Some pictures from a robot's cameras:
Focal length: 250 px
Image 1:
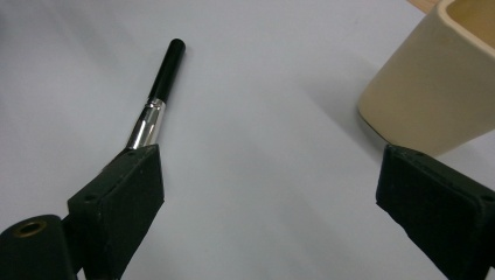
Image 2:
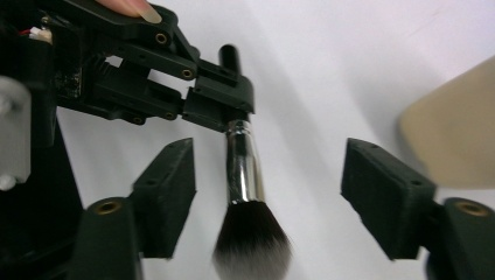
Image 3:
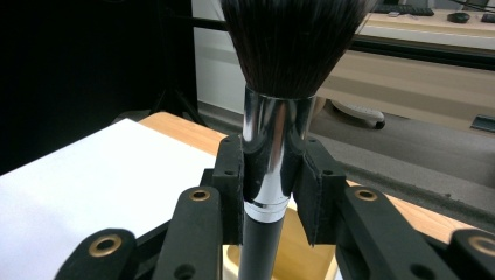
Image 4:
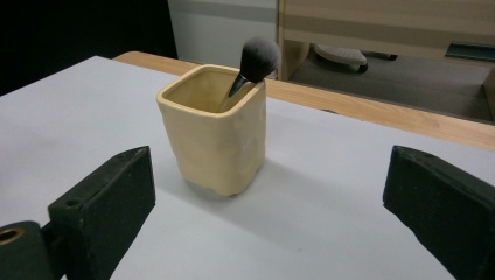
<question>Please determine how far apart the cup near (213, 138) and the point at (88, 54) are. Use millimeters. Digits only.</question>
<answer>1346</answer>
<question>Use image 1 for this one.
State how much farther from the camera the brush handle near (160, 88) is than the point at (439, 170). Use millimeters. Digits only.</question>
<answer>149</answer>
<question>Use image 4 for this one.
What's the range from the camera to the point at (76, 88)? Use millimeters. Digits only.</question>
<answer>482</answer>
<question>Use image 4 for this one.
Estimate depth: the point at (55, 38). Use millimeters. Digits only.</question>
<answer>1093</answer>
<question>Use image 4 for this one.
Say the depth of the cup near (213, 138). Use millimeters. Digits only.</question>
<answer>209</answer>
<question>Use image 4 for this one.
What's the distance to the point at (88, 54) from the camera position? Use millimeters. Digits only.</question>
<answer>1241</answer>
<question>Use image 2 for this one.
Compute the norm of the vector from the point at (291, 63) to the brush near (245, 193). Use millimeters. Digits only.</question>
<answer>175</answer>
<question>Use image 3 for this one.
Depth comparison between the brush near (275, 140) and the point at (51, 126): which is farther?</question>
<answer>point at (51, 126)</answer>
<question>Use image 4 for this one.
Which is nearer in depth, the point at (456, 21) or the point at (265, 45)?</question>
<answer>point at (265, 45)</answer>
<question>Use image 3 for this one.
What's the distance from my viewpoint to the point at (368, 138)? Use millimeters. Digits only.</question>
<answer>1660</answer>
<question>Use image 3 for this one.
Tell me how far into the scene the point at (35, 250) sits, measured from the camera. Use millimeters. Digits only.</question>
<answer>311</answer>
